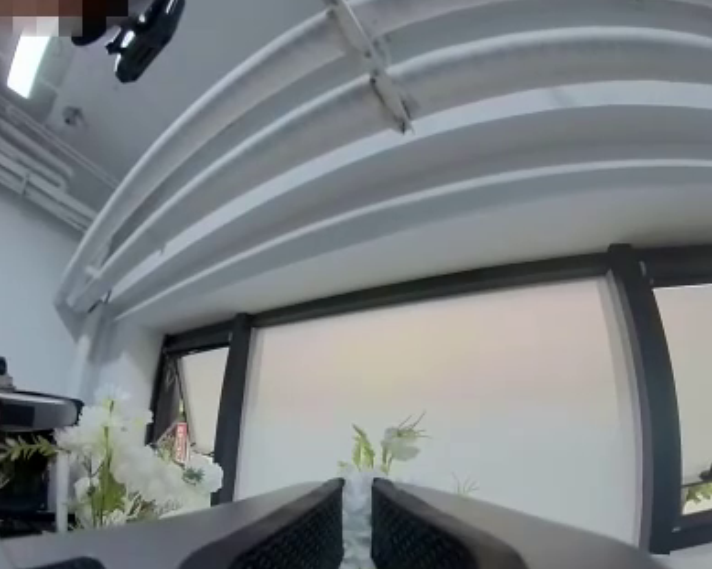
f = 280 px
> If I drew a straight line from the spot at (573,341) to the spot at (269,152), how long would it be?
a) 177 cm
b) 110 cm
b)
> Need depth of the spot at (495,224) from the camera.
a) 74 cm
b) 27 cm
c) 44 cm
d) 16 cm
a)
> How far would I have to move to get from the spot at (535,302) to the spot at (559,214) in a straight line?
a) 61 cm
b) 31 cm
b)
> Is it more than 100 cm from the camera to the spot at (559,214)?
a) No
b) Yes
a)
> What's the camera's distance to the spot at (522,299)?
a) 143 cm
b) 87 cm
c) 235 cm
b)
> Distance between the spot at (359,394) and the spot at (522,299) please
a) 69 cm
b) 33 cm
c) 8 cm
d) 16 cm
a)
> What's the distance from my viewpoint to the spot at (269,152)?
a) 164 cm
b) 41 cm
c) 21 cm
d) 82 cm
d)
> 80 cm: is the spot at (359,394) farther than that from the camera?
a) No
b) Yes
b)
